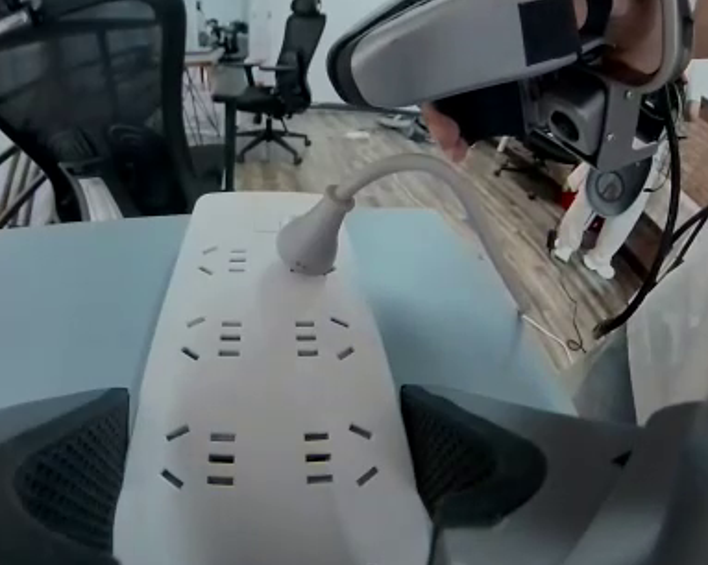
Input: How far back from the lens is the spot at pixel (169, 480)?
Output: 2.5 inches
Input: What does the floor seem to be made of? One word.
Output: Wood
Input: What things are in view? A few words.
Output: Power strip, plug, cable, table, office chairs, robot parts
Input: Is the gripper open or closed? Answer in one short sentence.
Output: The gripper is open, with its fingers apart on either side of the power strip.
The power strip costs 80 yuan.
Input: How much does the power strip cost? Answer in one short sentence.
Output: The power strip costs 80 yuan.
